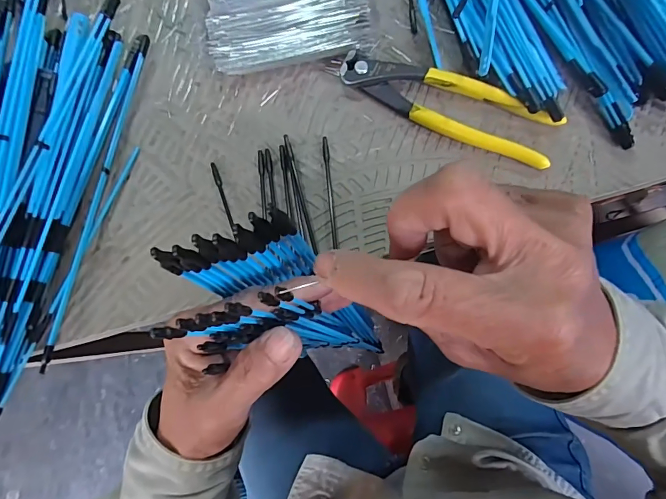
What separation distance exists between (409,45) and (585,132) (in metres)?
0.151

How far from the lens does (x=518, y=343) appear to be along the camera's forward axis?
0.117 meters

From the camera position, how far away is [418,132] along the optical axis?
301 millimetres

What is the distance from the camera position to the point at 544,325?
113mm

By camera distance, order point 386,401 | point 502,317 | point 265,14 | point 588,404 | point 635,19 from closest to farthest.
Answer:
point 502,317 → point 588,404 → point 635,19 → point 265,14 → point 386,401

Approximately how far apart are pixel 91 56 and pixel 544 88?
1.069 ft

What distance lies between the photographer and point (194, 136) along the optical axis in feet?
1.071

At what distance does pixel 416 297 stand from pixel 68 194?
0.967 ft

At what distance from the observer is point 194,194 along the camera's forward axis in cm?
31.8

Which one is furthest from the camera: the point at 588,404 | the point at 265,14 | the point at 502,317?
the point at 265,14

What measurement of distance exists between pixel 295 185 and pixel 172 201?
0.098 meters

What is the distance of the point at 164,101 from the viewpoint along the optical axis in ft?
1.103

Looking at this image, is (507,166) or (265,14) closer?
(507,166)

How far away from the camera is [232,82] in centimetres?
33.1

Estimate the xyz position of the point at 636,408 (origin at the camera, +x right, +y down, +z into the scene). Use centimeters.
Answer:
(13.9, 7.3, 17.0)

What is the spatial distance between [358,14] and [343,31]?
0.061 ft

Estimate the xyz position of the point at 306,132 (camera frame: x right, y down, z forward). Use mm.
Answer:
(-19, -90, 313)

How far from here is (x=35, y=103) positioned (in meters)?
0.301

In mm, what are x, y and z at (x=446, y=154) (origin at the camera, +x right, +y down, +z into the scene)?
(86, -71, 293)

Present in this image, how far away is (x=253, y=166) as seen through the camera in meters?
0.312

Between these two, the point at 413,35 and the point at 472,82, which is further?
the point at 413,35

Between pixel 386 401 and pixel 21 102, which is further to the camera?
pixel 386 401
